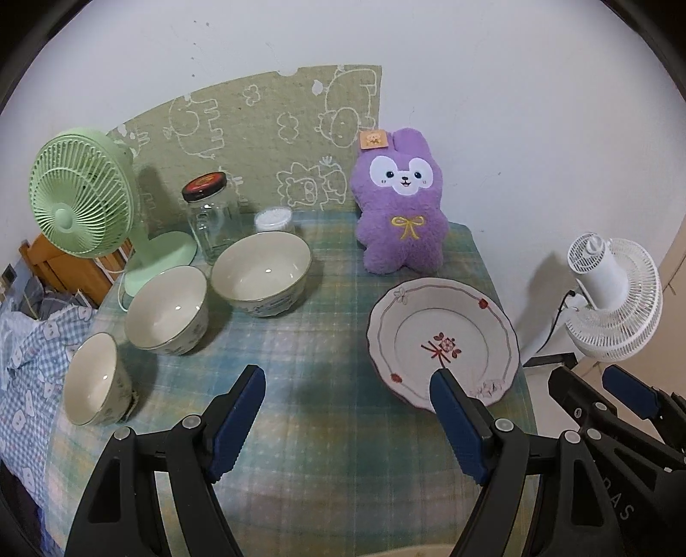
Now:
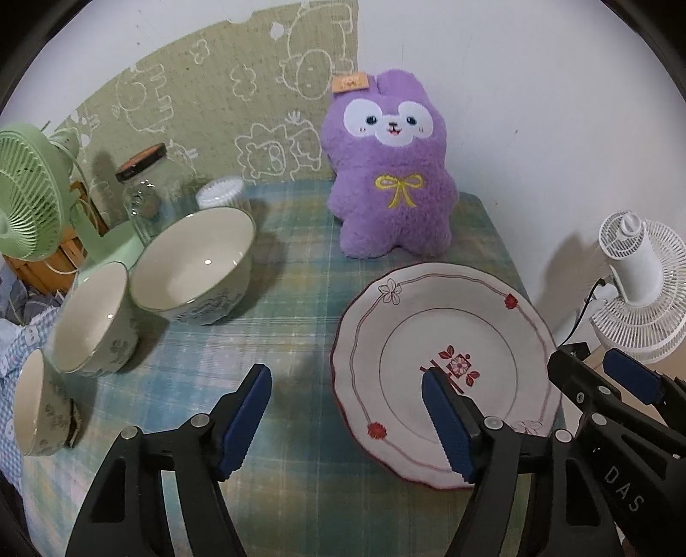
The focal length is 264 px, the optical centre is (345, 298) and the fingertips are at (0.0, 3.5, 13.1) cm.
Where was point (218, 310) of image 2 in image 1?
[285, 304]
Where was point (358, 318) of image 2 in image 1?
[381, 312]
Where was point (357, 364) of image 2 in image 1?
[381, 340]
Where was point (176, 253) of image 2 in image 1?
[242, 261]
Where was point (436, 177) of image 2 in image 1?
[433, 217]
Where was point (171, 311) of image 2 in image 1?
[252, 303]
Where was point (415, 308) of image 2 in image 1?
[417, 307]
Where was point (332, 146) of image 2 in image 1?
[361, 191]
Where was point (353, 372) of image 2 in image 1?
[380, 345]
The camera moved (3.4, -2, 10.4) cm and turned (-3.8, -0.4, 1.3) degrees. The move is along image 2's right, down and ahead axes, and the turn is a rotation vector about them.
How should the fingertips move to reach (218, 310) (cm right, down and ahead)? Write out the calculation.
Match in image 1: (285, 304)
Lens distortion: too large to triangulate
Depth: about 18.8 cm
Right of the camera: about -9.9 cm
Down from the camera: about 0.9 cm
From the fingertips = (right, down, depth) - fingertips = (-9.9, 0.9, 18.8) - (0.0, 3.5, 13.1) = (-9.9, -2.6, 5.7) cm
Is that point where the fingertips would close? no
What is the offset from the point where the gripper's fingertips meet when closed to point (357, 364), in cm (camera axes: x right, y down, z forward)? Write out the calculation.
Match in image 1: (381, 340)
Lens distortion: small
With the camera's turn undone = (381, 340) rotated by (3.8, 0.4, -1.3) degrees = (383, 321)
Parallax in y = 321 - 364 = -43 px
Pixels from centre = 321 - 298 = 23 px
Depth = (focal length * move down - pixels from centre * move ahead) / parallax = (264 * (-2) - 23 * 10.4) / (-43) = (-528 - 239.2) / (-43) = -767.2 / (-43) = 17.8 cm
Right of the camera = (x - centre x) * depth / focal length = (357 - 345) * 17.8 / 264 = 0.8 cm
Down from the camera = (y - centre y) * depth / focal length = (364 - 298) * 17.8 / 264 = 4.5 cm
From the fingertips = (right, down, depth) - fingertips = (0.8, 4.5, 17.8) - (0.0, 3.5, 13.1) = (0.8, 1.0, 4.7) cm
Is that point where the fingertips would close? no
